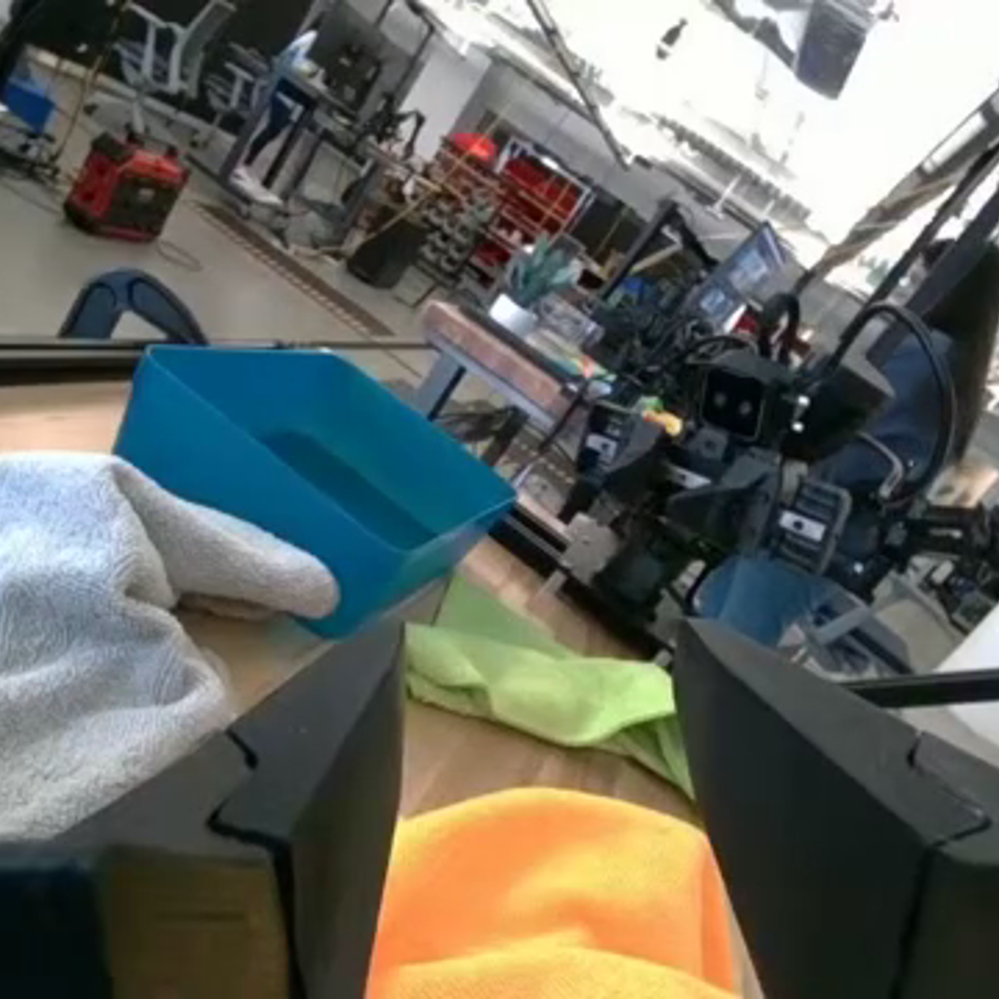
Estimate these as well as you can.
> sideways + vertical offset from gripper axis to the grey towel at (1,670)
17.5 centimeters left / 10.4 centimeters down
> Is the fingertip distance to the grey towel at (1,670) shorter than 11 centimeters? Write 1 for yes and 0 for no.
0
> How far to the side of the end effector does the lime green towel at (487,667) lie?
0.3 centimeters left
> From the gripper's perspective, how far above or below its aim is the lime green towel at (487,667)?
21.1 centimeters down
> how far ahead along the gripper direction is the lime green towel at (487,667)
About 36.5 centimeters
